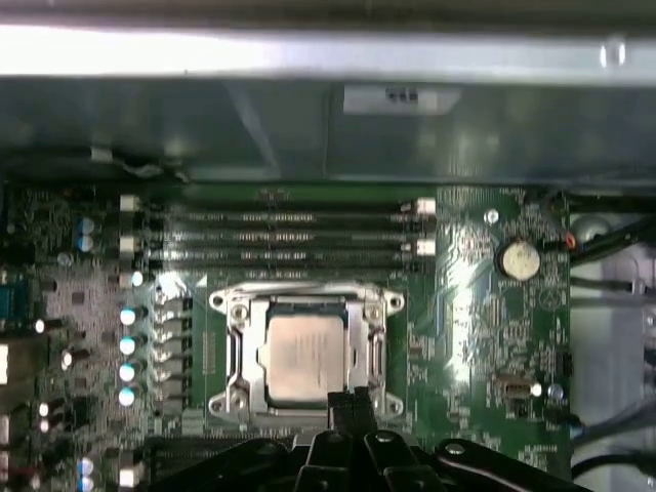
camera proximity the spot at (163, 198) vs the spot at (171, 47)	spot at (171, 47)
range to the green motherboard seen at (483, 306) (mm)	218
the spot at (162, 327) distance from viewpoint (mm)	212
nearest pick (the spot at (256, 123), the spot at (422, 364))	spot at (256, 123)
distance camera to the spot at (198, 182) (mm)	216
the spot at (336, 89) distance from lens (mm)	102
